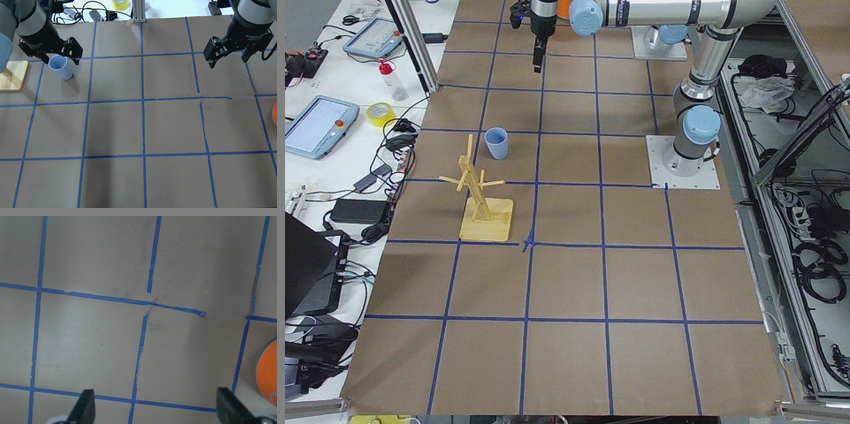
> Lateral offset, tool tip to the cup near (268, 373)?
10 in right
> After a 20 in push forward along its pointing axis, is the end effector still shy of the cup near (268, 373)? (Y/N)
N
